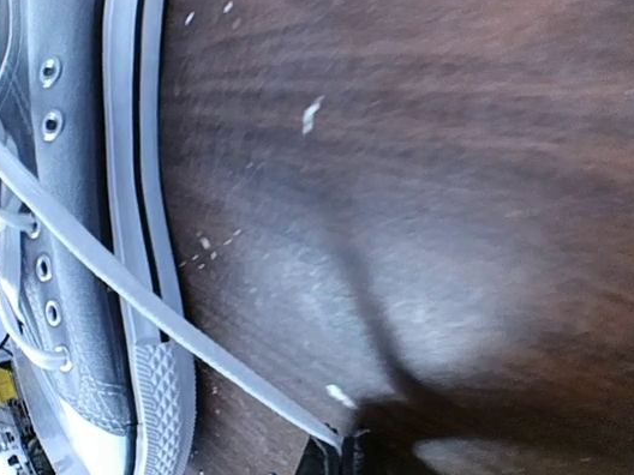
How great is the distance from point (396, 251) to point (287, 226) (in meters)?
0.031

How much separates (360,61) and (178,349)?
101 millimetres

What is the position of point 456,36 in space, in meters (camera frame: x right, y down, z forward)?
(0.026, -0.038, 0.067)

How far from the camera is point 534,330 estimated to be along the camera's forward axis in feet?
0.215

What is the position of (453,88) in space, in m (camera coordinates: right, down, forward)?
(0.025, -0.028, 0.069)

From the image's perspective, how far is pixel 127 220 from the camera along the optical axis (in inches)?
4.72

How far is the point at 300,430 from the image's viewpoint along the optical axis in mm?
110

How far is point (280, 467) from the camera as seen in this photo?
0.394ft

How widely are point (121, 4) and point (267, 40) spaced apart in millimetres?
60

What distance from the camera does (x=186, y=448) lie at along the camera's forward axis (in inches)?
5.27

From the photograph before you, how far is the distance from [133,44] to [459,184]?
0.369 feet

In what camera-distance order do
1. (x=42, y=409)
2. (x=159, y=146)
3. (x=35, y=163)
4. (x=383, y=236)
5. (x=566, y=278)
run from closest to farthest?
(x=566, y=278) < (x=383, y=236) < (x=35, y=163) < (x=159, y=146) < (x=42, y=409)

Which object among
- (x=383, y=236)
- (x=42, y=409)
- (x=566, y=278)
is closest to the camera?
(x=566, y=278)

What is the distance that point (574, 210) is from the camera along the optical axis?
0.059 meters

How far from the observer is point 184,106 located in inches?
4.90

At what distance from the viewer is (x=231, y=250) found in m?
0.117

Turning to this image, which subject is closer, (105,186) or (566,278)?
(566,278)

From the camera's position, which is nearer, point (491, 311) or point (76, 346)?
point (491, 311)

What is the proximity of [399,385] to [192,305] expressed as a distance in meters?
0.079

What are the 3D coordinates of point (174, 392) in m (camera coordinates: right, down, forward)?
(-0.047, 0.052, 0.124)

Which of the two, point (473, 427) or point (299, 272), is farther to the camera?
point (299, 272)

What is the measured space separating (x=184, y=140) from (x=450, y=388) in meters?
0.107

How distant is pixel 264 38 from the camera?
3.85 inches
